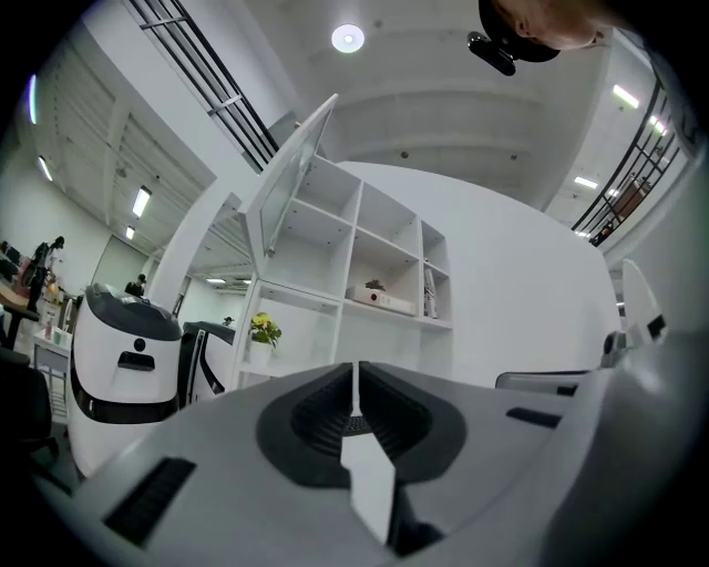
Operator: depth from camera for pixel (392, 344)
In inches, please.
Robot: 42.2
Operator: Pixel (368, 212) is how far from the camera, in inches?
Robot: 37.3
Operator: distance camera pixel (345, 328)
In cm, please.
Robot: 117.3
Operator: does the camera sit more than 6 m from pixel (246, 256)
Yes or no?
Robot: No.
